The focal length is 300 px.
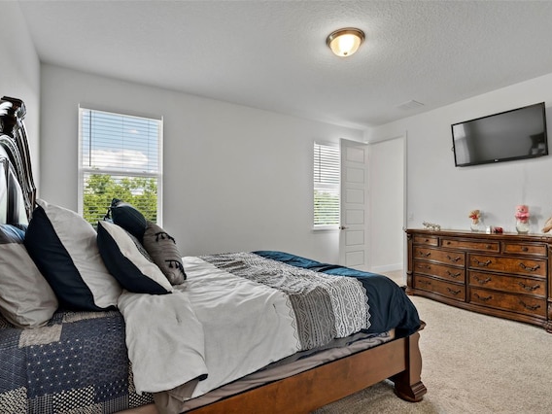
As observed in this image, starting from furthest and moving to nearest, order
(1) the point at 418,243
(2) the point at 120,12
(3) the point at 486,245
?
(1) the point at 418,243 → (3) the point at 486,245 → (2) the point at 120,12

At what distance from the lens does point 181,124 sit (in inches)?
148

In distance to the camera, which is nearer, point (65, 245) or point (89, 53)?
point (65, 245)

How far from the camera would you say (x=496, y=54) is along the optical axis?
287 centimetres

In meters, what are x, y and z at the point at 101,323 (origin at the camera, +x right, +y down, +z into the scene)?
(-0.68, 0.45, 1.17)

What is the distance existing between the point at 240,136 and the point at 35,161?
2.31m

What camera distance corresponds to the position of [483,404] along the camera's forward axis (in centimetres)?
180

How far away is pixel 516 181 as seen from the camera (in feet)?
11.7

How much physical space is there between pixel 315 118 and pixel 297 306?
153 inches

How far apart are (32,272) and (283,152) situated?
376cm

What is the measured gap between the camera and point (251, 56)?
291cm

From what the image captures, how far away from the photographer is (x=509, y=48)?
276 centimetres

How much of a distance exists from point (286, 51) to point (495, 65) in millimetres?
2178

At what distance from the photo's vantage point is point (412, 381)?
6.08 ft

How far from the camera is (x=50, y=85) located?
3073mm

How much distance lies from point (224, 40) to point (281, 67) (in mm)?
707

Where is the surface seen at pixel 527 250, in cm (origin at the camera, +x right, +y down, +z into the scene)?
(261, 45, 311)

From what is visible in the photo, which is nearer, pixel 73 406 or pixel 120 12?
pixel 73 406

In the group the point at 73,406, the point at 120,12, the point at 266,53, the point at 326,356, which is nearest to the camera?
the point at 73,406

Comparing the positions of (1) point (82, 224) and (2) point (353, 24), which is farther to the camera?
(2) point (353, 24)

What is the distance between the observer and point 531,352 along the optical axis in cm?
249

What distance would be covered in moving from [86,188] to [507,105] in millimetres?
4998

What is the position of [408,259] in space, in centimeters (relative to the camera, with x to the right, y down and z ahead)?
(190, 76, 429)
